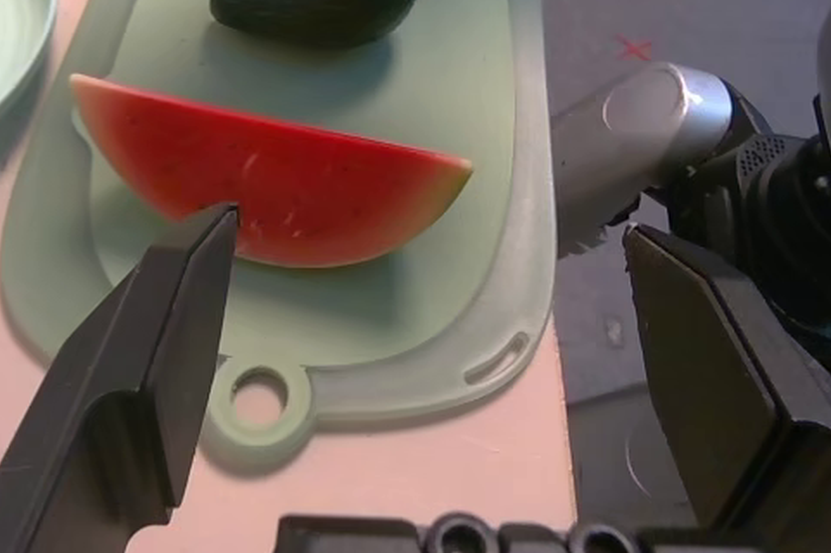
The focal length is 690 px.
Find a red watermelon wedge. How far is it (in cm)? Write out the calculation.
Location: (327, 199)
Edge pixels: (102, 153), (430, 225)
Size in pixels = √((430 - 102)² + (225 - 153)²) = 336 px
Real size ≈ 10.0 cm
Distance from the camera = focal length · real size / size in pixels = 690 · 10.0 / 336 = 20.5 cm
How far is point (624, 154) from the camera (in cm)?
50.6
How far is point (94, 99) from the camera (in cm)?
19.7
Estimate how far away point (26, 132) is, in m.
0.264
